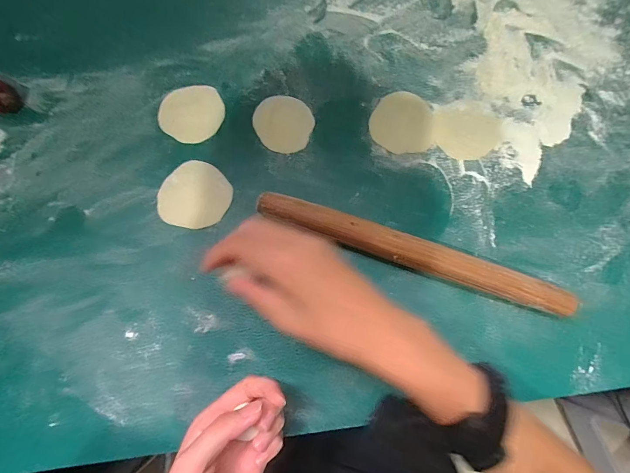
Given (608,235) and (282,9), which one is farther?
(282,9)

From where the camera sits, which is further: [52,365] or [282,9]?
[282,9]

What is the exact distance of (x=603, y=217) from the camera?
1.057ft

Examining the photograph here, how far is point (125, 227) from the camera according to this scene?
325mm

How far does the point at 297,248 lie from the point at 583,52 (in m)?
0.372

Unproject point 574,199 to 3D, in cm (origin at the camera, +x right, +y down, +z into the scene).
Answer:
(24.6, -3.5, 32.5)

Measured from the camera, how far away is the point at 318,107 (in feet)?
1.140

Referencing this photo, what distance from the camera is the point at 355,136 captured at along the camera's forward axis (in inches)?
13.34

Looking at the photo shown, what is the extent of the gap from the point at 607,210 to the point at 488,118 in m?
0.141

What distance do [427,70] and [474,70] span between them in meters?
0.047

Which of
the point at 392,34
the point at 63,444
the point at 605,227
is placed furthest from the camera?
the point at 392,34

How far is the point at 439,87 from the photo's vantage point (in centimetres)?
35.1

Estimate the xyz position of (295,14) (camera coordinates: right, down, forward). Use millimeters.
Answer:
(-21, -238, 370)

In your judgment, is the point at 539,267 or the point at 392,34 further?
the point at 392,34

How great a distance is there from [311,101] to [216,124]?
0.326 feet

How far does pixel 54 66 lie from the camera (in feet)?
1.174

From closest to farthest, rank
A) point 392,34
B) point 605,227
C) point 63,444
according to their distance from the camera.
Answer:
point 63,444
point 605,227
point 392,34

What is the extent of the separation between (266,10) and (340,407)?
404 mm

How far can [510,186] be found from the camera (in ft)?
1.078

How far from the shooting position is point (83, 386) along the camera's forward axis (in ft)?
0.980

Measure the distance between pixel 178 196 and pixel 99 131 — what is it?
0.106 metres

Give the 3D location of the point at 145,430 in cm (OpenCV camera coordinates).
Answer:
(-14.3, 16.4, 29.0)

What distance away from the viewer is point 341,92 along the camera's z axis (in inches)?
13.82
